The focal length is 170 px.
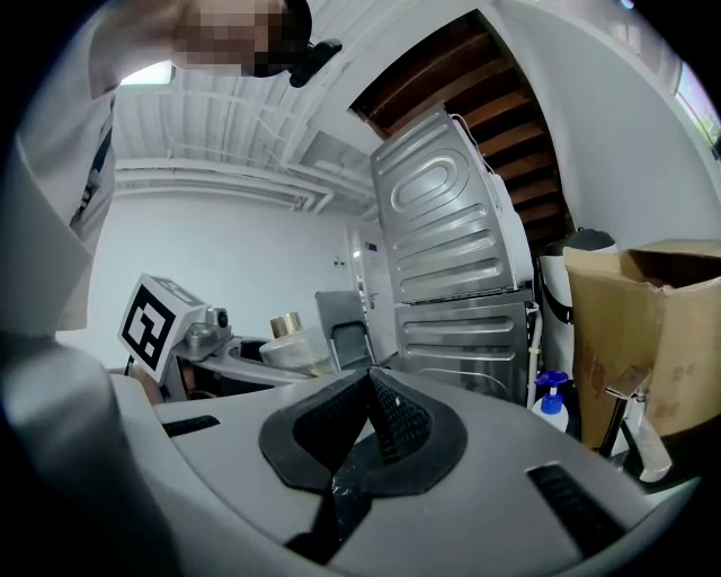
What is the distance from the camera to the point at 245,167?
1.202m

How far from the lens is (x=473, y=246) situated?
0.483m

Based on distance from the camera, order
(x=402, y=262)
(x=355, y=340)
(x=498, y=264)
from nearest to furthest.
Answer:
(x=498, y=264), (x=402, y=262), (x=355, y=340)

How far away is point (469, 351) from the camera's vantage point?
0.499m

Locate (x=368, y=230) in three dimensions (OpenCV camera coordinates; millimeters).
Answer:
(38, -918, 2699)

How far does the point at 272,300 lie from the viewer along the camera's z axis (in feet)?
5.351

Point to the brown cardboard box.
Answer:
(642,339)

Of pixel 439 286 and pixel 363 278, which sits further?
pixel 363 278

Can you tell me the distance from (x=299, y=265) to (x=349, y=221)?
1.137 metres

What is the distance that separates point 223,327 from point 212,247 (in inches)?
72.75

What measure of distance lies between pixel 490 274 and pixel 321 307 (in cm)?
163.6

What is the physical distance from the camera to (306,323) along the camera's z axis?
72.00 inches

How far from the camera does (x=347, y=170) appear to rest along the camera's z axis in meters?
1.582

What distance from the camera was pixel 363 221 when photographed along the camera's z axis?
273.7 centimetres

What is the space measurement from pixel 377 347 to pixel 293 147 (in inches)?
98.87

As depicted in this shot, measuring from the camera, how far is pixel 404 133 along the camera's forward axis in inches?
24.68

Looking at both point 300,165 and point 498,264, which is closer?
point 498,264

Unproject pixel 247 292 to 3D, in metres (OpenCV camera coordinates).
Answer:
(-1.182, 0.060, 1.479)
